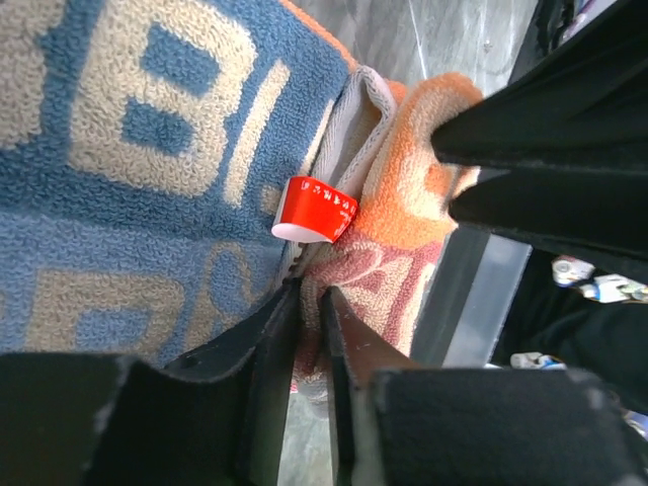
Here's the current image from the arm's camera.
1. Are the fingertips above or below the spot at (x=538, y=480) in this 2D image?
above
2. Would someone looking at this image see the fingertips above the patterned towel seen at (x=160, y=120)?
no
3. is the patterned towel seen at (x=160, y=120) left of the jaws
yes
